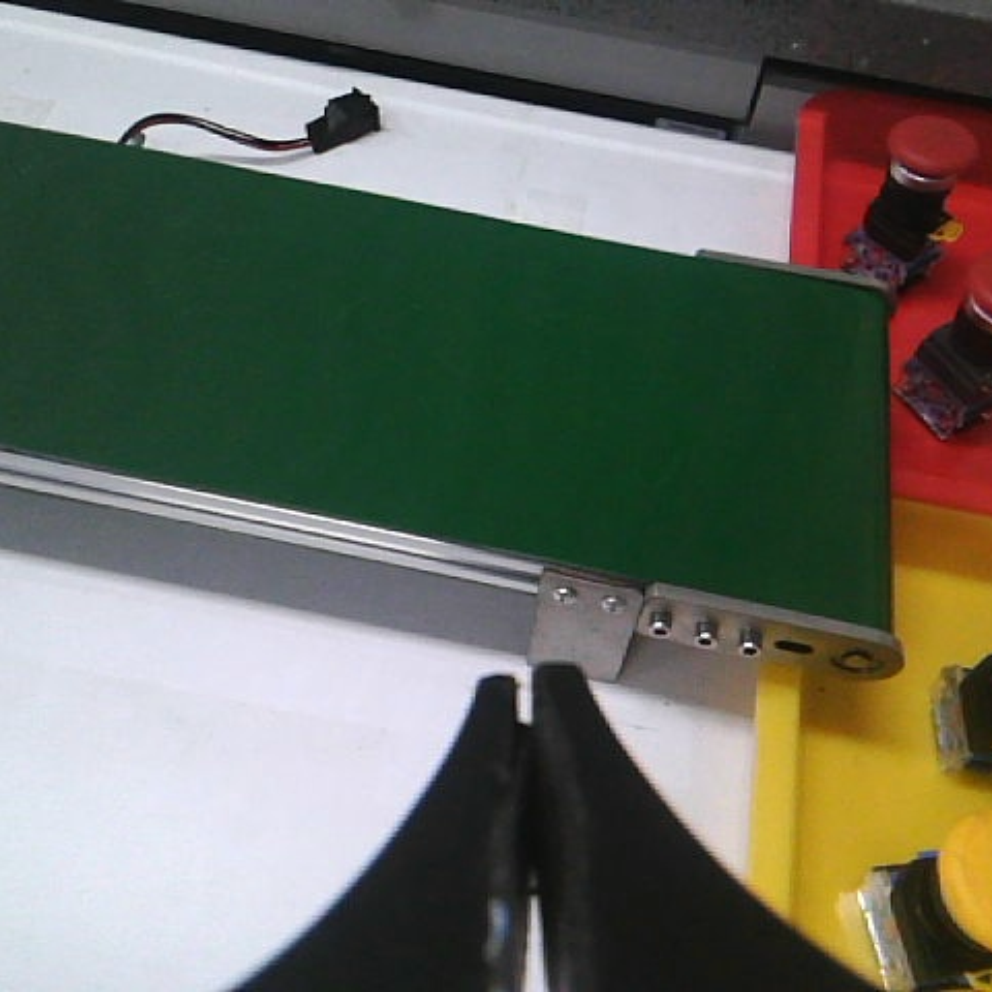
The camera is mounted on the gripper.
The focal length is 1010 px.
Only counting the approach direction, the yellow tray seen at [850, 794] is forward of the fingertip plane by 0.188 metres.
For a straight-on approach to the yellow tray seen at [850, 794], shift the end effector 0.111 metres right and 0.154 metres down.
